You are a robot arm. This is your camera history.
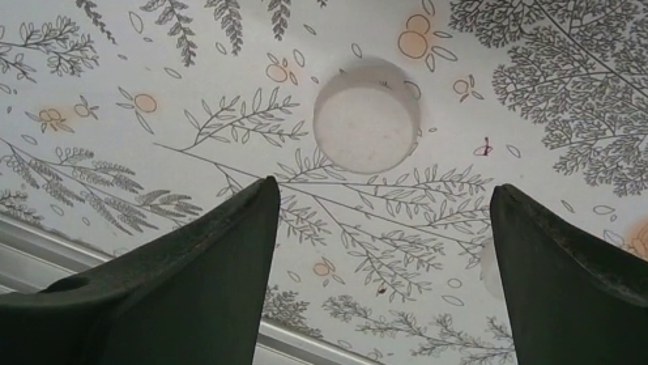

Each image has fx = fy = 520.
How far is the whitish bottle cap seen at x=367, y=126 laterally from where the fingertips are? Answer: Close to 6 millimeters to the left.
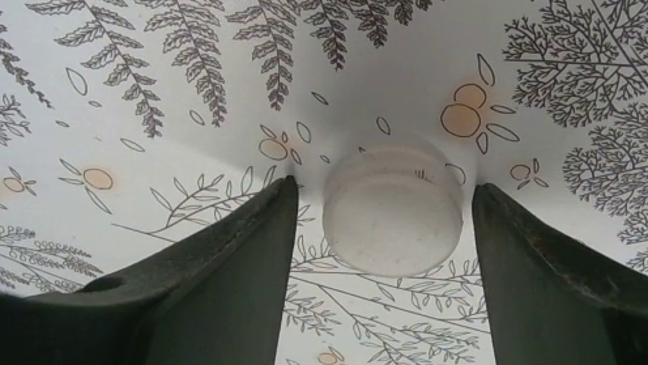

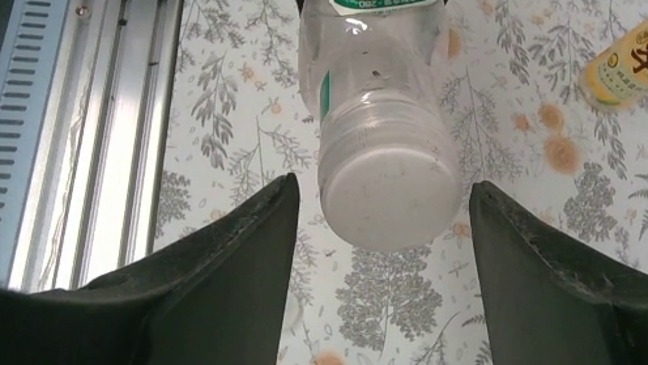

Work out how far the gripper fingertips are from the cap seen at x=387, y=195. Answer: My estimate: 10 millimeters.
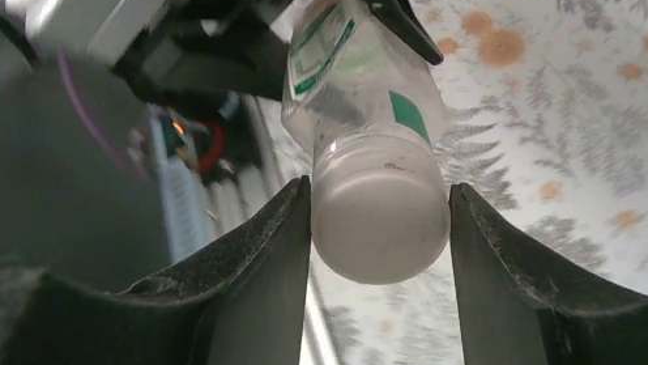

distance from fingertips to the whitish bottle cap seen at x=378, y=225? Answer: Around 13 millimeters, I'd say.
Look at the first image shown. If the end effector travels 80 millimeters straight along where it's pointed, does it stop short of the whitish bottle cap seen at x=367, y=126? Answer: No
